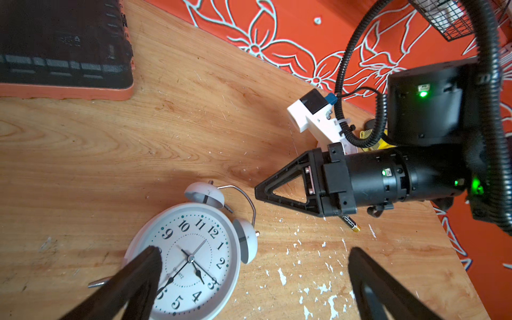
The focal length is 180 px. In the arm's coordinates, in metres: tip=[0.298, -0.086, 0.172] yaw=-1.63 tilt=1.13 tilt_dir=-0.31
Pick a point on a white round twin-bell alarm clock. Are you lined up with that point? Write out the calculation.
White round twin-bell alarm clock: pixel (191, 260)
Going straight down, the gripper lands at: (207, 269)
Gap right in the picture ≈ -0.016 m
Gap up in the picture ≈ 0.007 m
Picture right, in the arm's axes = (cos(yaw), sin(yaw)) = (cos(-1.63), sin(-1.63)) = (-0.059, -0.998)
Picture up, in the arm's axes = (-sin(yaw), cos(yaw)) = (0.998, -0.059)
Move = gap right × picture right + gap up × picture up = -0.016 × (-0.059, -0.998) + 0.007 × (0.998, -0.059) = (0.008, 0.016) m
New position = tip + move = (0.298, -0.086) + (0.008, 0.016) = (0.306, -0.070) m
Distance to move = √(0.008² + 0.016²) = 0.018 m
Lined up (within 0.02 m)? 0.018 < 0.02, so yes
